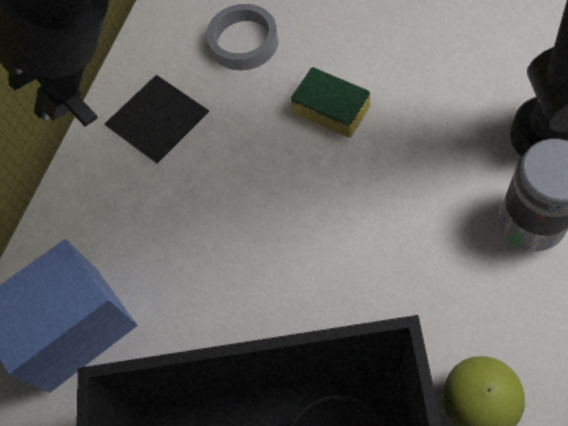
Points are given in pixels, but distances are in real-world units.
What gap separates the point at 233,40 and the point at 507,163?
1.358 feet

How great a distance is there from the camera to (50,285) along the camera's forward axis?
72.3cm

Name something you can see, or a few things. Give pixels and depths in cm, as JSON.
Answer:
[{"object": "jar", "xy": [546, 193], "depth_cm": 66.4}, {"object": "sponge", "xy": [331, 102], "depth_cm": 85.3}, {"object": "tile", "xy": [156, 118], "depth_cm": 91.2}, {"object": "box", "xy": [52, 318], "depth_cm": 70.7}]

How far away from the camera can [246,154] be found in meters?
0.877

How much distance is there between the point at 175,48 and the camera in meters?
0.964

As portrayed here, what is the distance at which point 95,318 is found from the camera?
0.720m

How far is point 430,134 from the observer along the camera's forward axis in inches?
33.80

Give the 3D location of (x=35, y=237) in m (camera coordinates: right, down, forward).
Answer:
(-0.307, 0.030, 0.861)

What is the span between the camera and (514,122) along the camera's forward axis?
2.678 feet

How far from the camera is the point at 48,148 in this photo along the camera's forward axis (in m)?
1.233

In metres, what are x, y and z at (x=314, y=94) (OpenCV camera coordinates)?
(0.039, -0.151, 0.861)

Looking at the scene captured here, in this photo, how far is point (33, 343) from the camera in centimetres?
69.8

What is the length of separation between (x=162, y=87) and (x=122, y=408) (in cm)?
44.1
